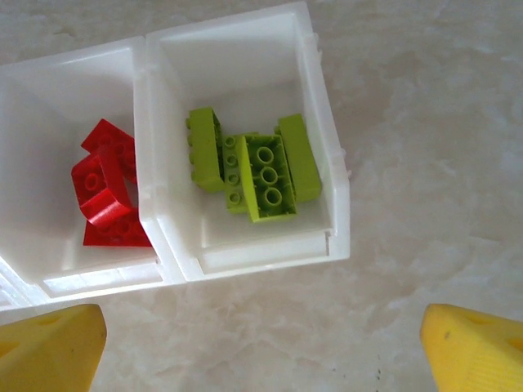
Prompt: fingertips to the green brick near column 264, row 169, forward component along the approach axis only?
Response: Close to 15.3 cm.

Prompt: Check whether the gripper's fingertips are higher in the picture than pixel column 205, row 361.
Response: Yes.

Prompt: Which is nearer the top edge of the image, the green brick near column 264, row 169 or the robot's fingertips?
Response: The green brick near column 264, row 169 is nearer the top of the image than the robot's fingertips.

